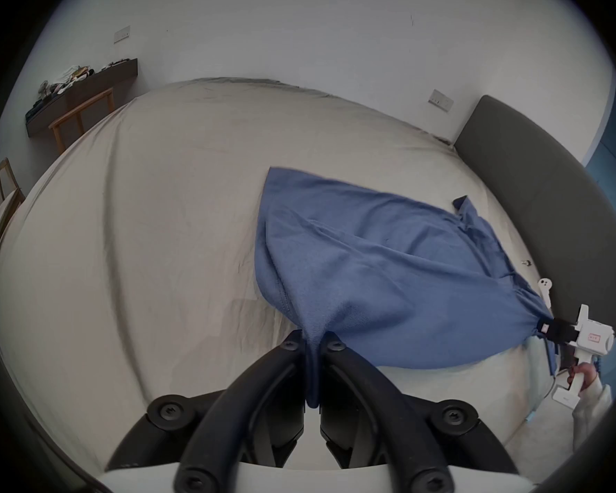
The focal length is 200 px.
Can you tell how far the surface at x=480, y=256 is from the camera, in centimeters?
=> 34.1 centimeters
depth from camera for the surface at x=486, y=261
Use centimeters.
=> 33.7 centimeters
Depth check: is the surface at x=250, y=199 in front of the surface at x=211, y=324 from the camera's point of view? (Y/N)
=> N
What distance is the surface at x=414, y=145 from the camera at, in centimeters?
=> 70.2 centimeters
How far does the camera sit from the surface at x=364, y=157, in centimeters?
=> 48.1 centimeters
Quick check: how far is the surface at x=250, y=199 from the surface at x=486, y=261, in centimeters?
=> 52.4 centimeters
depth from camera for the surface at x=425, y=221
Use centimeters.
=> 37.0 centimeters
